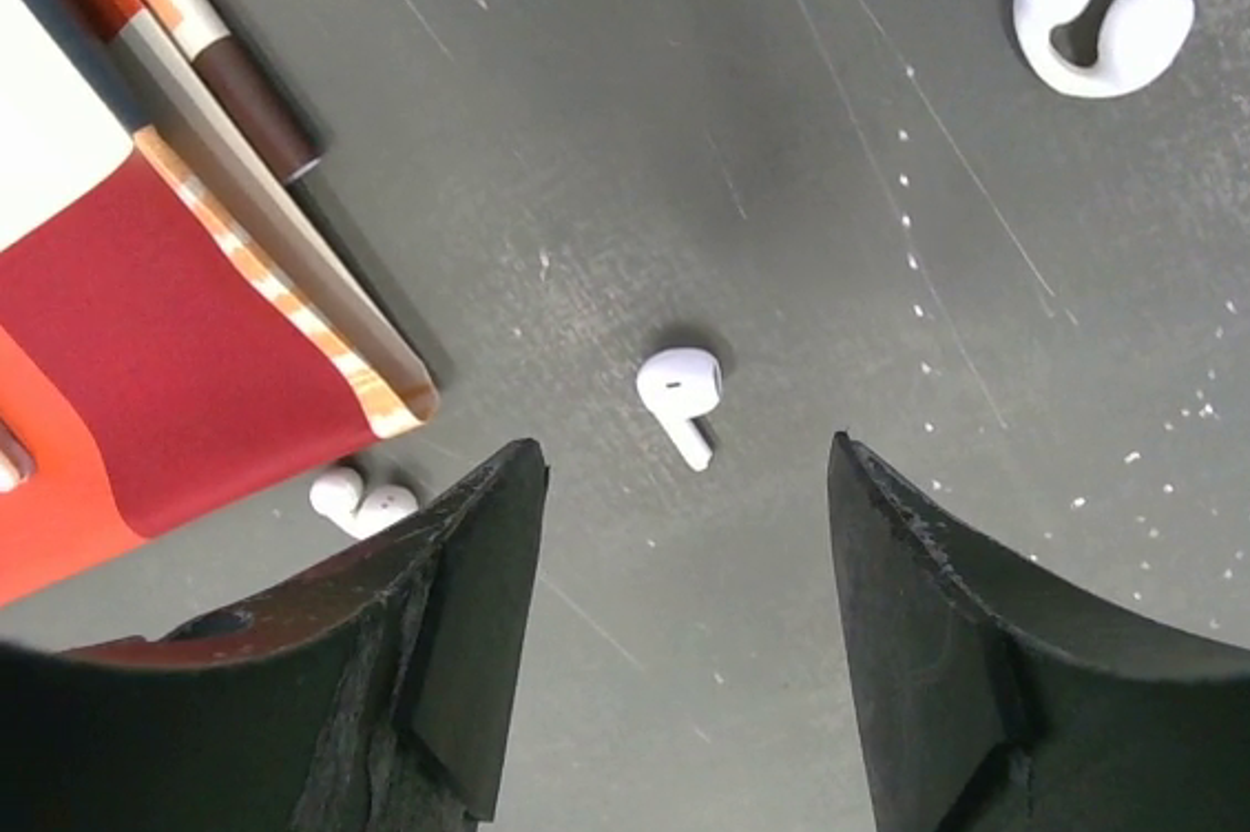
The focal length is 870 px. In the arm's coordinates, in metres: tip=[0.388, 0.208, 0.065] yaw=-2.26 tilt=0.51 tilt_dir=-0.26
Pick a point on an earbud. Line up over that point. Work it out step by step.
Earbud: at (1147, 21)
Going straight down, the gripper lands at: (736, 347)
Offset right in the image: about 0.067 m
Offset up in the image: about 0.071 m
Image right, in the arm's axes = (cos(yaw), sin(yaw)) = (cos(-2.26), sin(-2.26)) = (-0.636, -0.772)
Image up, in the arm's axes = (-sin(yaw), cos(yaw)) = (0.772, -0.636)
Move = offset right * image right + offset up * image up = 0.067 * (-0.636, -0.772) + 0.071 * (0.772, -0.636) = (0.012, -0.097) m
Target = tip + move = (0.388, 0.208) + (0.012, -0.097) = (0.400, 0.111) m
Length of the move = sqrt(0.012^2 + (-0.097)^2) = 0.098 m
Lined up to begin with (within 0.02 m)? 0.098 >= 0.02, so no
